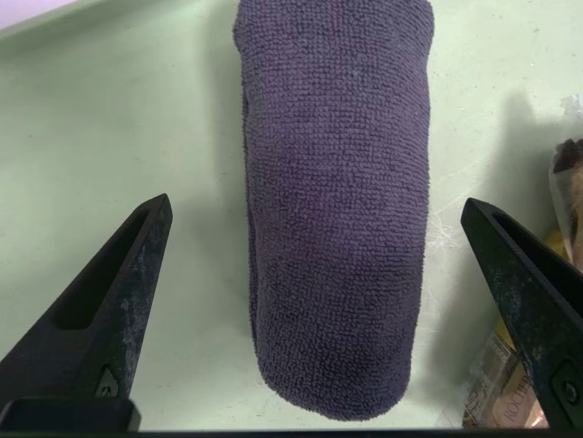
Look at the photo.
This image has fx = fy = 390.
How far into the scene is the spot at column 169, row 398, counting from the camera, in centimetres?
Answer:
15.7
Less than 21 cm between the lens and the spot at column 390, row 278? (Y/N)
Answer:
Y
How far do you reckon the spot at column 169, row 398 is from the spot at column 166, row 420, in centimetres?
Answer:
1.0
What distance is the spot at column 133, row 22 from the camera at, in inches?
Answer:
5.7
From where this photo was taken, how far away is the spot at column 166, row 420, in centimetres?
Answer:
15.8
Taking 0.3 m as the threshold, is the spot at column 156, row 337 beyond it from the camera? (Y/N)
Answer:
N
